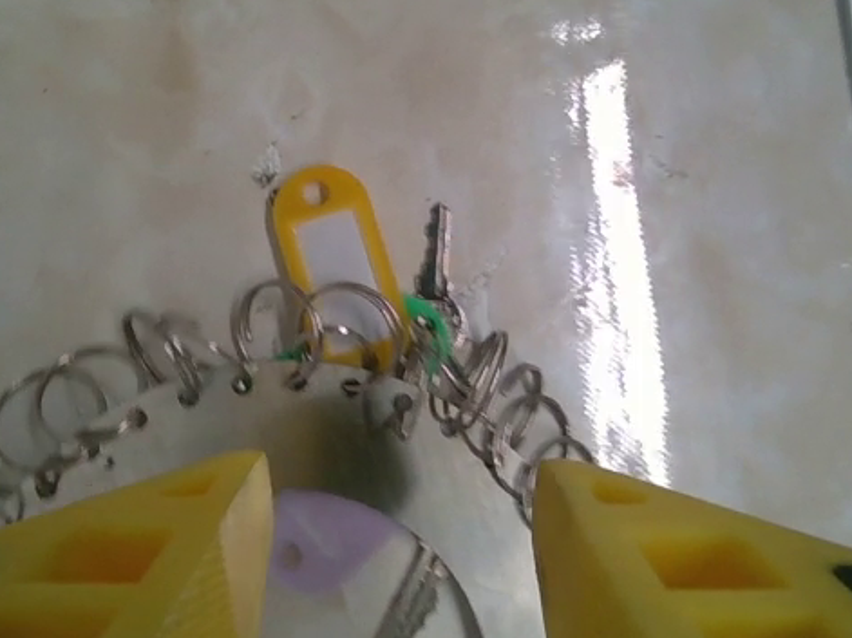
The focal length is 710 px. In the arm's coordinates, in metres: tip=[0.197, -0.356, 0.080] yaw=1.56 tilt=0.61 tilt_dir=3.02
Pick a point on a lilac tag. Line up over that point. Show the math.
Lilac tag: at (317, 543)
Going straight down, the gripper lands at: (381, 430)
Gap right in the picture ≈ -0.014 m
Gap up in the picture ≈ -0.024 m
Picture right, in the arm's axes = (cos(yaw), sin(yaw)) = (cos(1.56), sin(1.56)) = (0.011, 1.000)
Picture up, in the arm's axes = (-sin(yaw), cos(yaw)) = (-1.000, 0.011)
Move = gap right × picture right + gap up × picture up = -0.014 × (0.011, 1.000) + (-0.024) × (-1.000, 0.011) = (0.024, -0.014) m
Target = tip + move = (0.197, -0.356) + (0.024, -0.014) = (0.221, -0.370) m
Length of the move = √(0.024² + (-0.014)²) = 0.028 m
Already lined up (within 0.02 m)? 0.028 ≥ 0.02, so no
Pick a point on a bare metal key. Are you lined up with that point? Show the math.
Bare metal key: at (435, 253)
Going straight down, the gripper lands at: (381, 430)
Gap right in the picture ≈ 0.012 m
Gap up in the picture ≈ 0.040 m
Picture right, in the arm's axes = (cos(yaw), sin(yaw)) = (cos(1.56), sin(1.56)) = (0.011, 1.000)
Picture up, in the arm's axes = (-sin(yaw), cos(yaw)) = (-1.000, 0.011)
Move = gap right × picture right + gap up × picture up = 0.012 × (0.011, 1.000) + 0.040 × (-1.000, 0.011) = (-0.040, 0.012) m
Target = tip + move = (0.197, -0.356) + (-0.040, 0.012) = (0.157, -0.344) m
Length of the move = √((-0.040)² + 0.012²) = 0.042 m
Lined up (within 0.02 m)? 0.042 ≥ 0.02, so no
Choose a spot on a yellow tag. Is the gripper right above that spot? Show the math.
Yellow tag: at (324, 217)
Going straight down, the gripper lands at: (381, 430)
Gap right in the picture ≈ -0.014 m
Gap up in the picture ≈ 0.048 m
Picture right, in the arm's axes = (cos(yaw), sin(yaw)) = (cos(1.56), sin(1.56)) = (0.011, 1.000)
Picture up, in the arm's axes = (-sin(yaw), cos(yaw)) = (-1.000, 0.011)
Move = gap right × picture right + gap up × picture up = -0.014 × (0.011, 1.000) + 0.048 × (-1.000, 0.011) = (-0.048, -0.013) m
Target = tip + move = (0.197, -0.356) + (-0.048, -0.013) = (0.149, -0.369) m
Length of the move = √((-0.048)² + (-0.013)²) = 0.050 m
Lined up (within 0.02 m)? 0.050 ≥ 0.02, so no
